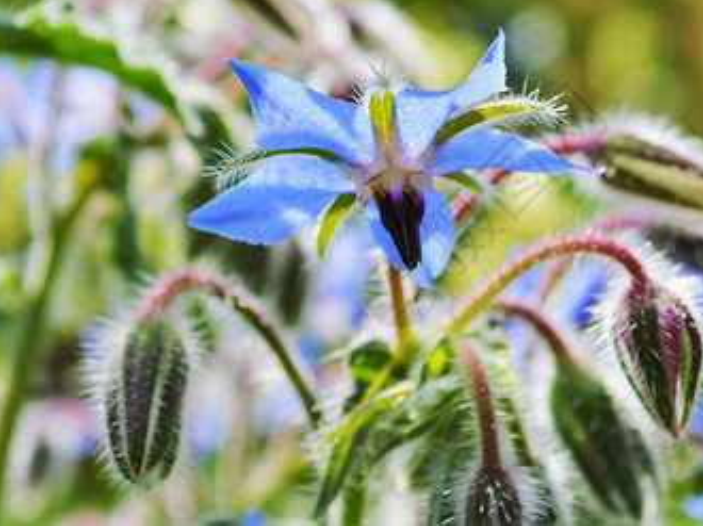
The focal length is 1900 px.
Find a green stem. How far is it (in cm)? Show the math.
Pixel: (546, 254)
Edges: (454, 316), (631, 252)
Size in the image = √((631 − 454)² + (316 − 252)²) = 188 px
Physical size ≈ 1.3 cm
Depth = focal length × physical size ÷ size in the image = 1900 × 1.3 ÷ 188 = 13.1 cm
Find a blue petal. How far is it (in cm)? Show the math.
Pixel: (273, 201)
Edges: (199, 228), (346, 173)
Size in the image = √((346 − 199)² + (228 − 173)²) = 157 px
Physical size ≈ 1.0 cm
Depth = focal length × physical size ÷ size in the image = 1900 × 1.0 ÷ 157 = 12.1 cm
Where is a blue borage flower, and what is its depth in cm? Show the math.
Pixel: (371, 160)
Edges: (188, 220), (559, 113)
Size in the image = √((559 − 188)² + (220 − 113)²) = 386 px
Physical size ≈ 2.5 cm
Depth = focal length × physical size ÷ size in the image = 1900 × 2.5 ÷ 386 = 12.3 cm
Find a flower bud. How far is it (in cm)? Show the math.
Pixel: (145, 401)
Edges: (139, 484), (154, 318)
Size in the image = √((154 − 139)² + (484 − 318)²) = 167 px
Physical size ≈ 1.2 cm
Depth = focal length × physical size ÷ size in the image = 1900 × 1.2 ÷ 167 = 13.7 cm
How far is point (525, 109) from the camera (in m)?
0.126
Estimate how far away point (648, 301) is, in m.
0.132
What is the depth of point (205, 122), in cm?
14.1
